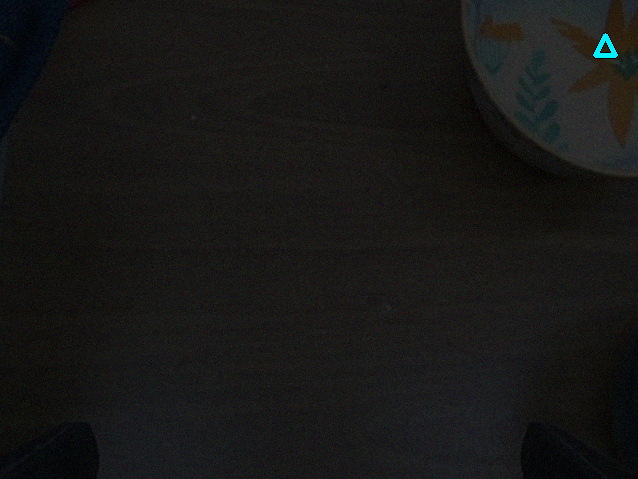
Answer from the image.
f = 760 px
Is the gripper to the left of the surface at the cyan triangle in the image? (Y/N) Y
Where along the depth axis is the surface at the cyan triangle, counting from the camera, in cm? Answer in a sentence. It's roughly 34.3 cm from the lens.
